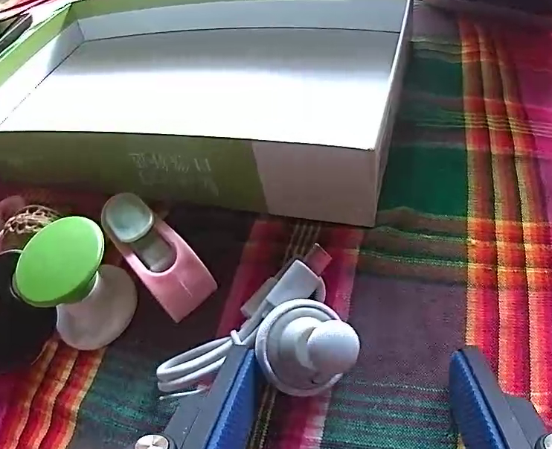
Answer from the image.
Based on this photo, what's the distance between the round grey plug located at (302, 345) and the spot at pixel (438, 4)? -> about 0.235 m
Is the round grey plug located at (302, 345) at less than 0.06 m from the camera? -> no
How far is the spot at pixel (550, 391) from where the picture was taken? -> about 0.107 m
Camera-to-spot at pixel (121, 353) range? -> about 0.140 m
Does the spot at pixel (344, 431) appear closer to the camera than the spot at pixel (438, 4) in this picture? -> yes
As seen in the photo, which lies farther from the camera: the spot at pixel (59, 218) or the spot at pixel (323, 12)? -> the spot at pixel (323, 12)
